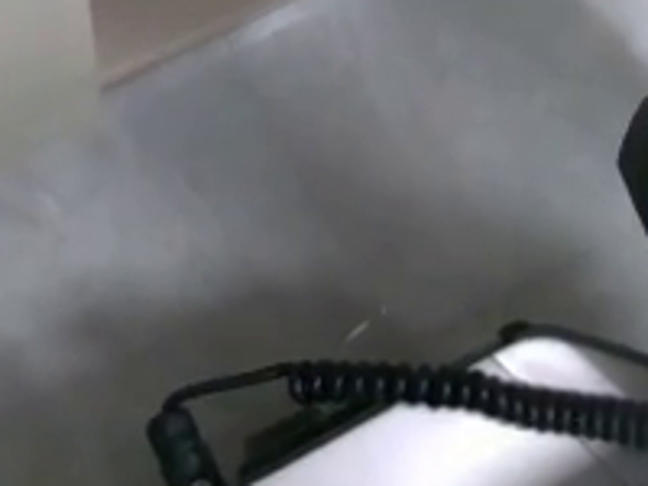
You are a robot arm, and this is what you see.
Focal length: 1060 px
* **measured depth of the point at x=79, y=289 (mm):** 706
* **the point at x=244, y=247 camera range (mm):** 734
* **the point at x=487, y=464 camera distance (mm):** 509
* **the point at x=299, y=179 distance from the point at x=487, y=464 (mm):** 295
